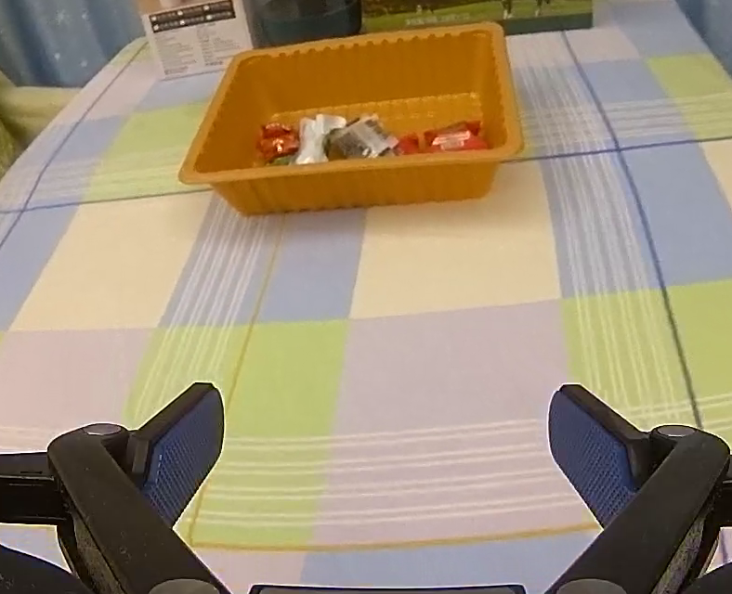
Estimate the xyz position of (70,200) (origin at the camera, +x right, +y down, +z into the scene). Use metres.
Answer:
(-0.305, -0.094, 0.668)

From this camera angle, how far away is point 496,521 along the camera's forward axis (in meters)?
0.359

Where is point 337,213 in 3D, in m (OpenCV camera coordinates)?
(-0.024, -0.070, 0.582)

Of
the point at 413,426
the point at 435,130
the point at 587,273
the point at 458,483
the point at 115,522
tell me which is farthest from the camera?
the point at 435,130

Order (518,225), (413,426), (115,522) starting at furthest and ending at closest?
(518,225) > (413,426) > (115,522)

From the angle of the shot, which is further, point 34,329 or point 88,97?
point 88,97

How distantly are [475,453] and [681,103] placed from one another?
1.412 ft

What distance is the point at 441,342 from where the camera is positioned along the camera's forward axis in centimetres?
45.9

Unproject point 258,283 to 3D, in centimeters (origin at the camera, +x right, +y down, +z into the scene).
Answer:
(-8.3, -1.0, 53.5)

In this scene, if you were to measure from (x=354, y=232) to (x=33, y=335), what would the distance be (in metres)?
0.280

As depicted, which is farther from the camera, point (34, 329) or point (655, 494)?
point (34, 329)

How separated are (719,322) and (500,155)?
19.8cm

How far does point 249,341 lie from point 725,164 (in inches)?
16.51

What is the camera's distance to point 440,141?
571 millimetres

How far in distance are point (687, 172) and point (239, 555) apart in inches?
17.99

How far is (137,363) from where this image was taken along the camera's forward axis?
1.610 feet

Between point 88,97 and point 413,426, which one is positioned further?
point 88,97

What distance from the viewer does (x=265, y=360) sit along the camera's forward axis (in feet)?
1.560

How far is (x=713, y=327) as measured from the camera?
42.1 centimetres

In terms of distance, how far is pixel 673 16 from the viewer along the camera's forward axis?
2.494 ft

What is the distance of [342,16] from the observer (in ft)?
2.550

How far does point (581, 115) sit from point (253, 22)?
42.2cm

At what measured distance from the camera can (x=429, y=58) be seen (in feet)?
2.131
